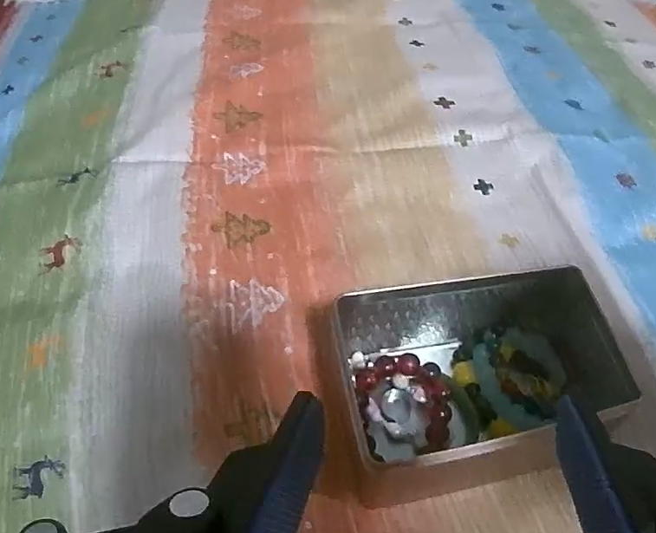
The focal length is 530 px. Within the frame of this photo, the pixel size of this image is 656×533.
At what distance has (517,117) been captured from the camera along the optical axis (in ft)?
1.522

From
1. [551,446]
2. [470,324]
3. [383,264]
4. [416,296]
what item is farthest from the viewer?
[383,264]

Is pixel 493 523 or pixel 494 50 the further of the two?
pixel 494 50

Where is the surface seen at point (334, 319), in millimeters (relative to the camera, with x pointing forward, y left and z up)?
(254, -3, -25)

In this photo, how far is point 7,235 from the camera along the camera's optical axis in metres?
0.364

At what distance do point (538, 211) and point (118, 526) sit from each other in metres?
0.361

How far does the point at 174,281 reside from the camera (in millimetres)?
336

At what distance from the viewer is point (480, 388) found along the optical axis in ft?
0.977

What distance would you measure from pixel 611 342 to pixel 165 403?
245 millimetres

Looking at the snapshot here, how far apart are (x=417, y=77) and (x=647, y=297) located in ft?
0.994

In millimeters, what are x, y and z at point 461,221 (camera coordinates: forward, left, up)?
(384, -98, 34)

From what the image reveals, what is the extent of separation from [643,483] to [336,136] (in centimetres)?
39.6

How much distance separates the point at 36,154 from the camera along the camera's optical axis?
0.419 m

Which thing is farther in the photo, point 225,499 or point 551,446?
point 551,446

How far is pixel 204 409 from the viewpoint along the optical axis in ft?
0.917

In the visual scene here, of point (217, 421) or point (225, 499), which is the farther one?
point (217, 421)

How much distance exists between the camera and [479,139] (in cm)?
44.1

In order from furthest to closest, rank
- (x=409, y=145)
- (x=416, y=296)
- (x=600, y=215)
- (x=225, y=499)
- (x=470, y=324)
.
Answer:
(x=409, y=145) → (x=600, y=215) → (x=470, y=324) → (x=416, y=296) → (x=225, y=499)

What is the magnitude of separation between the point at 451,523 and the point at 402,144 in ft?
0.992

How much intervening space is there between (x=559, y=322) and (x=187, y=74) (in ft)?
1.322

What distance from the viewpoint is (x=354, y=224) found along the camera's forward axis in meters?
0.378

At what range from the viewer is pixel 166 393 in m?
0.286

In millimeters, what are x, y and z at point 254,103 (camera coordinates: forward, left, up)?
(462, 70, 144)
